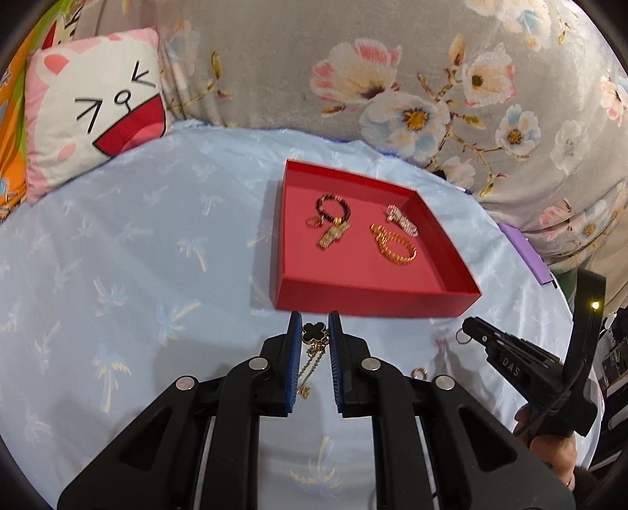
(1) Tell which is farther away: the surface at (362,295) or the surface at (313,200).
a. the surface at (313,200) b. the surface at (362,295)
Solution: a
(2) Which of the surface at (332,455) and the surface at (417,377) is at the front, depth-wise?
a. the surface at (332,455) b. the surface at (417,377)
Solution: a
(3) Tell me the distance between the camera and the surface at (357,421).
a. 8.2 centimetres b. 16.2 centimetres
Solution: b
(4) camera to the surface at (308,93) distance pls
a. 66.3 centimetres b. 45.6 centimetres
Solution: b
(5) Find the distance between the surface at (466,240) and the camera.
a. 44.9 centimetres b. 143.7 centimetres c. 80.3 centimetres
Solution: a
